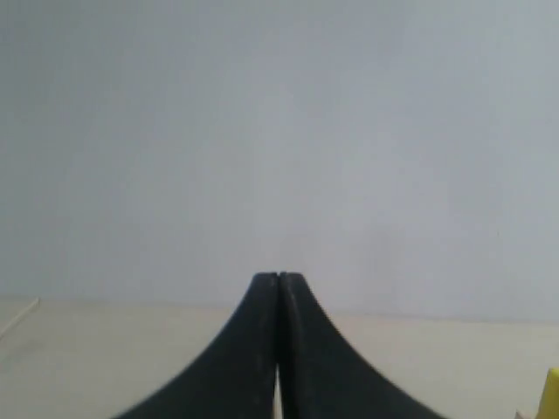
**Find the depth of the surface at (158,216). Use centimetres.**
roughly 68.6 centimetres

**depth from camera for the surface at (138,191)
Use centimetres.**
roughly 67.4 centimetres

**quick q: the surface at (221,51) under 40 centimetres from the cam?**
no

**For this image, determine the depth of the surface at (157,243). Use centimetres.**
roughly 69.9 centimetres

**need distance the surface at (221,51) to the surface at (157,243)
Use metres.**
roughly 0.318 metres

